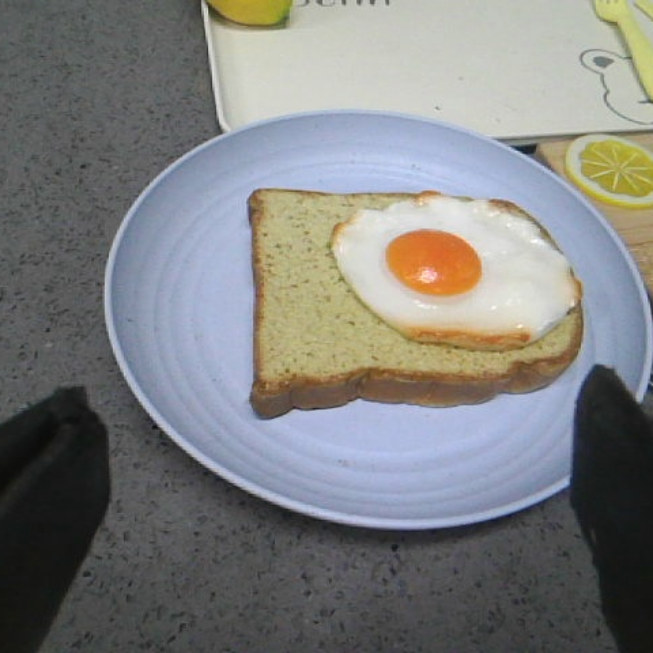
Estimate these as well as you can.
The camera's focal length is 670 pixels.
The distance from the camera to the bread is 26 centimetres.
From the image, the width of the plate at pixel column 361, row 463 is estimated at 21 centimetres.
